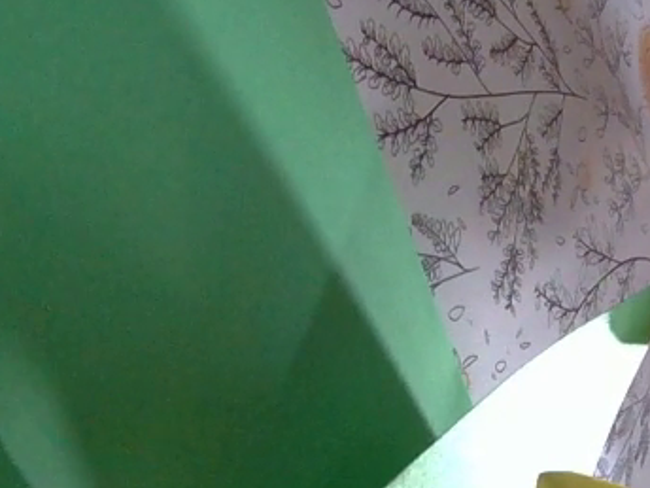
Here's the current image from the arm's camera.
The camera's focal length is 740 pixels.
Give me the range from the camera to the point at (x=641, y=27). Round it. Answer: 0.28m
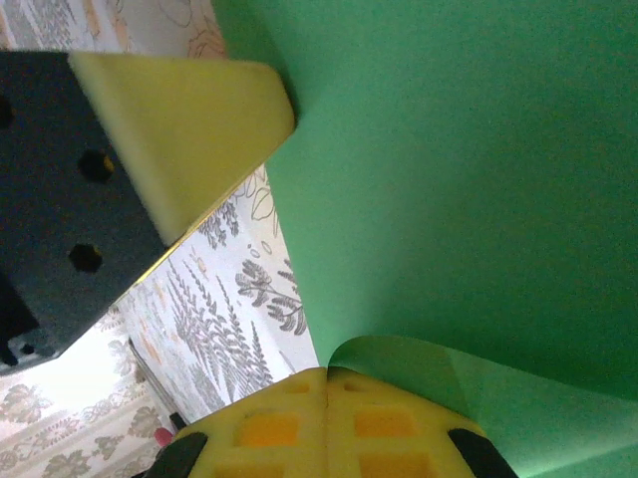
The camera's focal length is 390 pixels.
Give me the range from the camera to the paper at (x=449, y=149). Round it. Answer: 0.06m
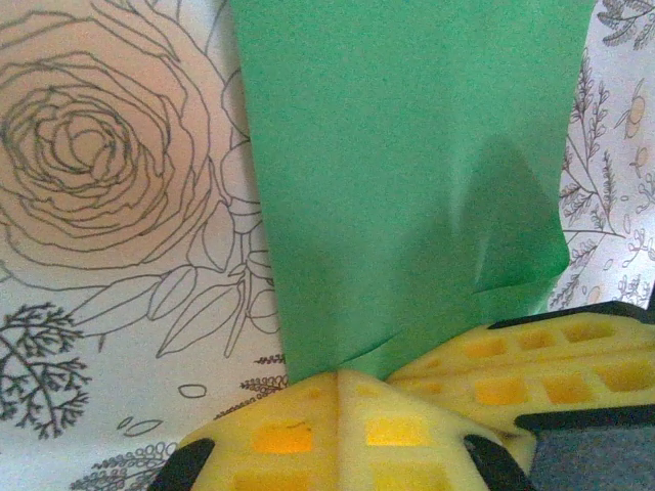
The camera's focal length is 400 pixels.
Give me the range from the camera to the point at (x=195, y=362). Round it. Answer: 0.07m
